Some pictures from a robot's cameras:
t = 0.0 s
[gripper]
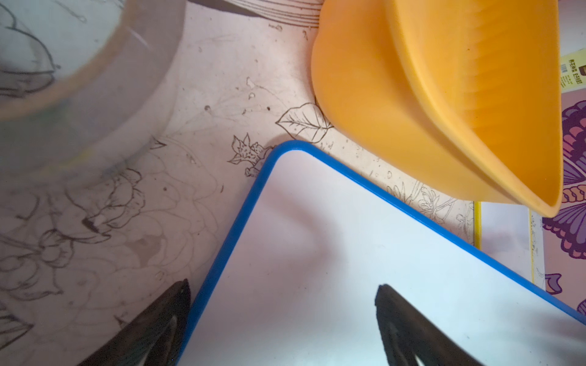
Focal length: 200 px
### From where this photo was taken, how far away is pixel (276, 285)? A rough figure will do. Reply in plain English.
The distance between the camera and pixel (276, 285) comes out to 117 millimeters.

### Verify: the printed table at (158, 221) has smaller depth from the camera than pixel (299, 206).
yes

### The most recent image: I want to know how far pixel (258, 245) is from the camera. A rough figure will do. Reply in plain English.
Looking through the camera, pixel (258, 245) is about 113 millimeters away.

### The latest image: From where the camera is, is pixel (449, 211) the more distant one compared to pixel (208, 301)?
yes

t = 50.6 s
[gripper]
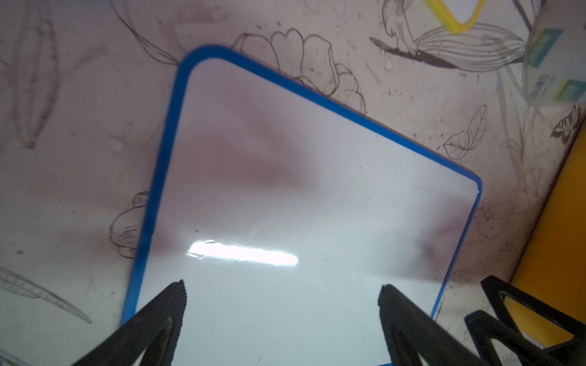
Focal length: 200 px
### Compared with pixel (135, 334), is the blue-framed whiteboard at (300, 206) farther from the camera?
yes

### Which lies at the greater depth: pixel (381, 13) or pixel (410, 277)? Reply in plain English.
Of the pair pixel (381, 13) and pixel (410, 277), the one farther out is pixel (410, 277).

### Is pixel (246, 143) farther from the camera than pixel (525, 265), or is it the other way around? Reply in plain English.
Given pixel (246, 143) and pixel (525, 265), the farther one from the lens is pixel (525, 265).

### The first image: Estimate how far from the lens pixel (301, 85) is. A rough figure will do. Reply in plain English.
Measured from the camera, pixel (301, 85) is 132 millimeters away.

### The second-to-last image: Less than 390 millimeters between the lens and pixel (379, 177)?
yes

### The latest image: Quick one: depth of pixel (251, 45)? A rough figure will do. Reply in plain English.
From the look of it, pixel (251, 45) is 111 millimeters from the camera.

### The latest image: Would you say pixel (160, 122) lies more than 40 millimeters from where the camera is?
yes

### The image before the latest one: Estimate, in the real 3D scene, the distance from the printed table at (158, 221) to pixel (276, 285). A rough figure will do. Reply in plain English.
The actual distance between the printed table at (158, 221) and pixel (276, 285) is close to 70 millimeters.

